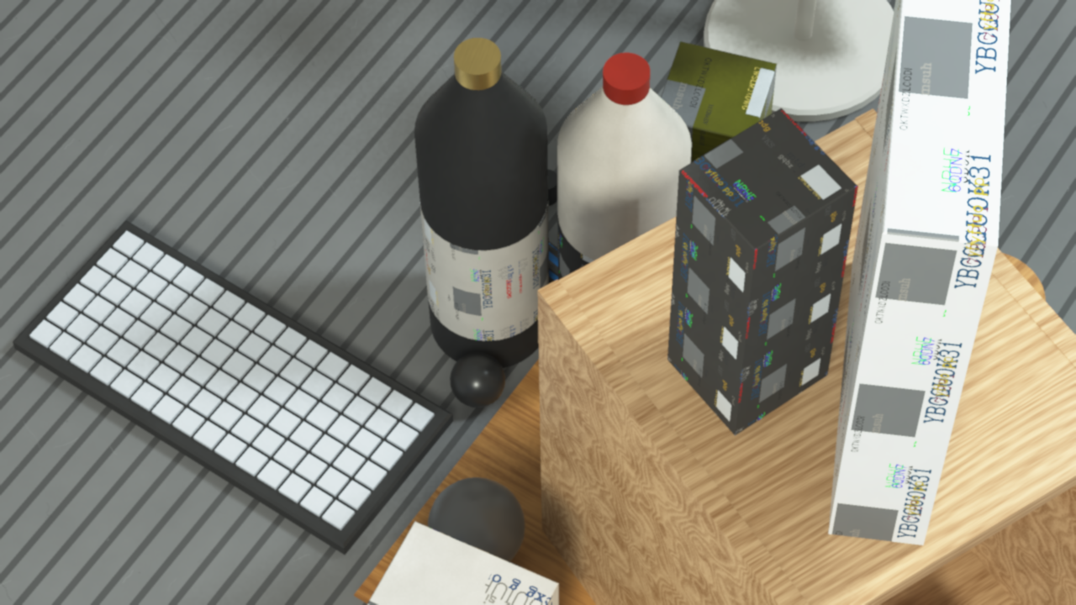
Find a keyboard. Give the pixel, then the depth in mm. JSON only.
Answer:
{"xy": [234, 385], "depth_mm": 1862}

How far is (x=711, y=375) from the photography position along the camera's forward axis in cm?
147.8

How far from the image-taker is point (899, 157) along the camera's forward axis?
4.044 ft

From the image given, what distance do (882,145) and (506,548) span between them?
1.753ft

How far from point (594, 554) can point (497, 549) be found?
71 mm

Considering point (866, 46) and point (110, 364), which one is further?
point (866, 46)

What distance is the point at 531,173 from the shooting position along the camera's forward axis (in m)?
1.71

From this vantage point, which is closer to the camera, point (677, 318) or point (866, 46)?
point (677, 318)

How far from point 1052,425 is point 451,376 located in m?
0.50

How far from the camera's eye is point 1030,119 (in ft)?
6.57

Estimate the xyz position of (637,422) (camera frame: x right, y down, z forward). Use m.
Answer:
(0.058, 0.070, 1.505)

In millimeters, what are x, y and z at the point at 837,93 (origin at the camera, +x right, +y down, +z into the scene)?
(231, -161, 2000)

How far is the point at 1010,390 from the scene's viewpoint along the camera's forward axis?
4.963 feet

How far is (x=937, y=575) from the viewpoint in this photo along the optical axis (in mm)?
1773

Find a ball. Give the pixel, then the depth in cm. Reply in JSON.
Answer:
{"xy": [480, 516], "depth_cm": 174.3}

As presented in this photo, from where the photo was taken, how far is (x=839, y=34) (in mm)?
2032

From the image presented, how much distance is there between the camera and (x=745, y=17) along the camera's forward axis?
2.04 m

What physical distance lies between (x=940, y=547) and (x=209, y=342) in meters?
0.64

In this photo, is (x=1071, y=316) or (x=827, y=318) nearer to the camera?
(x=827, y=318)
